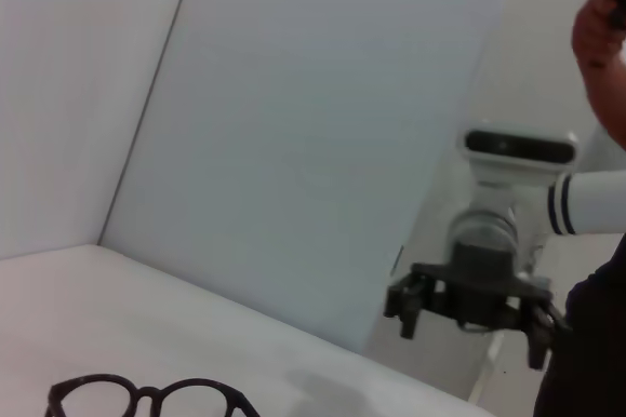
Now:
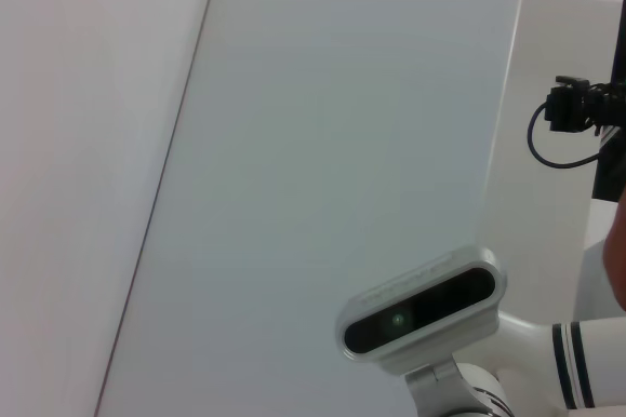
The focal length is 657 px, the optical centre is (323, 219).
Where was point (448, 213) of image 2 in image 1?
[460, 21]
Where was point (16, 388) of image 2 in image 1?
[65, 121]
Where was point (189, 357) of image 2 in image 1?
[210, 121]
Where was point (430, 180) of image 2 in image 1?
out of view
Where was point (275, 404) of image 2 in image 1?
[280, 172]
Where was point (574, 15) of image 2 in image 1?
out of view
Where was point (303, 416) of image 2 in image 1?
[302, 185]
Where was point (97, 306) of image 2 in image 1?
[133, 63]
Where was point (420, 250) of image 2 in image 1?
[428, 53]
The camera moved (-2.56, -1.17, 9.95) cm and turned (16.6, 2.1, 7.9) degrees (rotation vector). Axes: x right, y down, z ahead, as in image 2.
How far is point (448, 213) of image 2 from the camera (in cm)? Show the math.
Same point in image 1: (460, 21)
Lens distortion: small
With the camera's turn undone = (460, 21) rotated by (-16.6, -2.1, -7.9) degrees = (415, 203)
Disparity in x = 415 - 448 = -33 px
Pixels from centre = 415 - 323 = 92 px
Depth = (focal length · move right - pixels from centre · move ahead) / disparity = (657 · (-2.56) - 92 · 9.95) / (-33) = (-1681.92 - 915.4) / (-33) = -2597.32 / (-33) = 78.7 cm
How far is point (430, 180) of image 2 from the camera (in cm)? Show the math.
Same point in image 1: out of view, so can't triangulate
Estimated depth ≈ 79.1 cm
